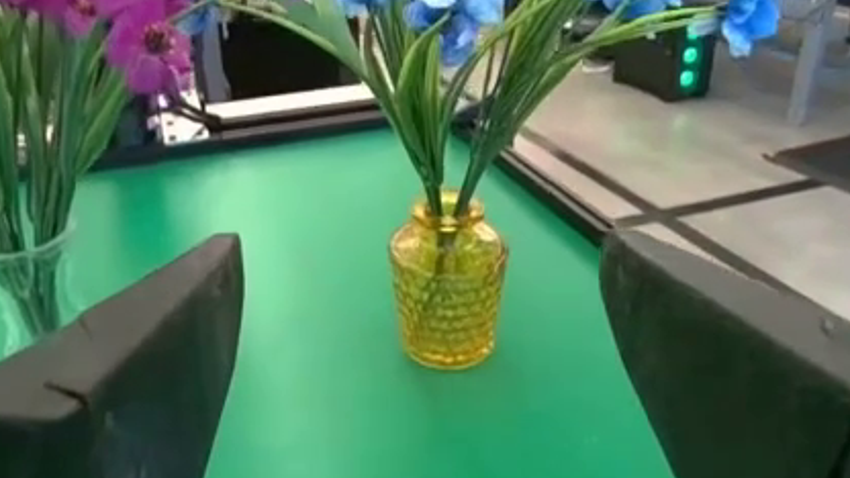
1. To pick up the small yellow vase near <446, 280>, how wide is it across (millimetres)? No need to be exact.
66 mm
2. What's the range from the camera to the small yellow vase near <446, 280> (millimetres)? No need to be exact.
388 mm
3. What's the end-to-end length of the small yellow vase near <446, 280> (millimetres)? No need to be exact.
112 mm
